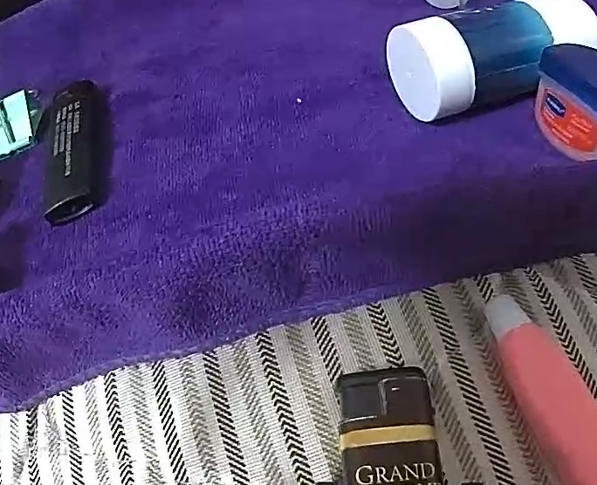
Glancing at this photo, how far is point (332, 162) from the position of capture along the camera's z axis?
0.18 metres

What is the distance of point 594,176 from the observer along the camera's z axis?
11.9cm

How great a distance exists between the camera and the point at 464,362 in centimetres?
13.2

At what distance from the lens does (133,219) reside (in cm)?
17.8

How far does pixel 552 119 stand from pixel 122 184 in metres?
0.15

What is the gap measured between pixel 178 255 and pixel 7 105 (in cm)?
15.9

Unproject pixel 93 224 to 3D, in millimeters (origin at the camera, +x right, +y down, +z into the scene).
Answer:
(-72, -9, 181)

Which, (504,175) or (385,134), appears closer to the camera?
(504,175)

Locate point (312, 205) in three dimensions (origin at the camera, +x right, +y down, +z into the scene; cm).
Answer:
(0.3, -0.8, 12.2)

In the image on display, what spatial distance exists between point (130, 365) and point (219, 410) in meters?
0.03

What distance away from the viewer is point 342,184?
0.560ft

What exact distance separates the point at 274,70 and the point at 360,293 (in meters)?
0.12

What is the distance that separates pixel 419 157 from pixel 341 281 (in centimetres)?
6.0

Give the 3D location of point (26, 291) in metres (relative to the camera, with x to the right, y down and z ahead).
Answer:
(-0.071, 0.009, 0.126)

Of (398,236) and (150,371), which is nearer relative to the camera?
(398,236)

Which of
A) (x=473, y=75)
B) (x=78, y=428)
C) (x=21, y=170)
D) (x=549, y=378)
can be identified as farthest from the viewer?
(x=21, y=170)

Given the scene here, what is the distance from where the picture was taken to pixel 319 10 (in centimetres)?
24.2

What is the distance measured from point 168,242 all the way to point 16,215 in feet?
0.36

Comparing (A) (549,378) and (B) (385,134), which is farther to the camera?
(B) (385,134)

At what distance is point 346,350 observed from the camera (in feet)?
0.46

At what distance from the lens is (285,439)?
0.422 ft

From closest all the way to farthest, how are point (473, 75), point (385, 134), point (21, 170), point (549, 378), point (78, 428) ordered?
1. point (549, 378)
2. point (78, 428)
3. point (473, 75)
4. point (385, 134)
5. point (21, 170)

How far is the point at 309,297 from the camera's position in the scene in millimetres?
140
